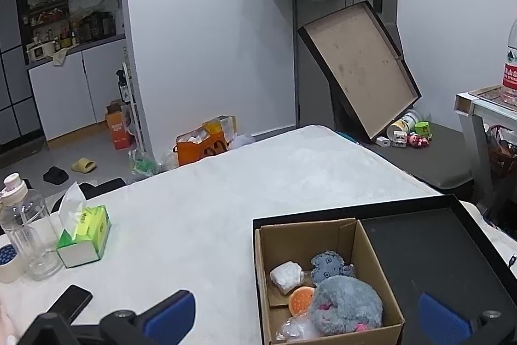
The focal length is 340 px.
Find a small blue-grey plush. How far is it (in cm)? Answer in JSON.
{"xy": [329, 266], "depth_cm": 51.9}
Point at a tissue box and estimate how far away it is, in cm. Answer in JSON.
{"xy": [85, 236], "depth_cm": 58.1}
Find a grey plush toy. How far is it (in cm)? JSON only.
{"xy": [347, 305], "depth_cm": 37.6}
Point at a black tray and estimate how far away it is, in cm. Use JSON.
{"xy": [442, 254], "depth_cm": 58.3}
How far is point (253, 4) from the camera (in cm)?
158.0
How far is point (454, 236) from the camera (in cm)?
61.9
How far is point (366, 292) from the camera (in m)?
0.401
